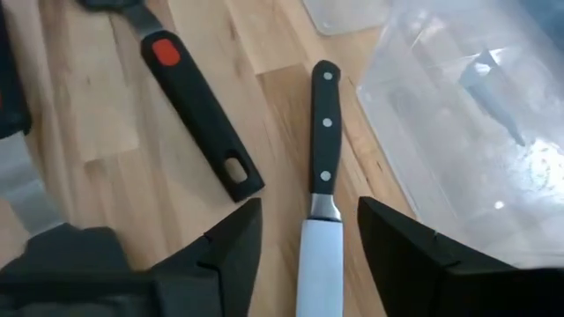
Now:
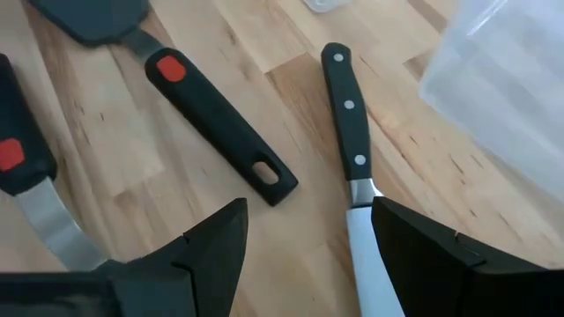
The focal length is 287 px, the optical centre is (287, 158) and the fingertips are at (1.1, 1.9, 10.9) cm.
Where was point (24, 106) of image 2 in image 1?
[7, 54]
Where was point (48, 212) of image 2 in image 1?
[13, 166]
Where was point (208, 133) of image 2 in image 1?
[189, 121]
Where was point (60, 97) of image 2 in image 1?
[49, 51]
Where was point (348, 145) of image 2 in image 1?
[318, 160]
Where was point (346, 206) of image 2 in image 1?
[304, 215]
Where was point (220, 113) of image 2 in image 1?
[204, 105]
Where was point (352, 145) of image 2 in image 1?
[321, 161]
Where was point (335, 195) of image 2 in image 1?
[295, 203]
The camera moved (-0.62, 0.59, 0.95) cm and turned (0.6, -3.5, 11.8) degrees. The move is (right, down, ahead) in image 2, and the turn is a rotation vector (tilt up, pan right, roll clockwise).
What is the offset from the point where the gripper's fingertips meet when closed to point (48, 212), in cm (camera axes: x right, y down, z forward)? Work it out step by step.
Match in image 1: (13, 166)
Lens distortion: small
With the camera's turn undone = (13, 166) rotated by (-0.6, 3.5, -11.8) degrees = (51, 220)
Shift in y = 220 − 212 = 8 px, too small to triangulate
Depth by eye ≈ 15.5 cm
Right of the camera ≈ -13.1 cm
Down from the camera ≈ 3.0 cm
From the fingertips = (right, down, depth) − fingertips = (-13.1, 3.0, 15.5) − (1.1, 1.9, 10.9) = (-14.2, 1.1, 4.6) cm
If I closed now, would that point be between the fingertips? no
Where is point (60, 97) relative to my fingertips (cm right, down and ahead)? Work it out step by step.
Match in image 1: (49, 51)
Lens distortion: small
With the camera's turn undone = (49, 51) rotated by (-0.6, 3.5, -11.8) degrees = (62, 106)
Shift in y = 106 − 97 = 9 px, too small to triangulate
Depth by eye ≈ 20.1 cm
Right of the camera ≈ -16.1 cm
Down from the camera ≈ -4.4 cm
From the fingertips = (right, down, depth) − fingertips = (-16.1, -4.4, 20.1) − (1.1, 1.9, 10.9) = (-17.2, -6.3, 9.2) cm
If I closed now, would that point be between the fingertips? no
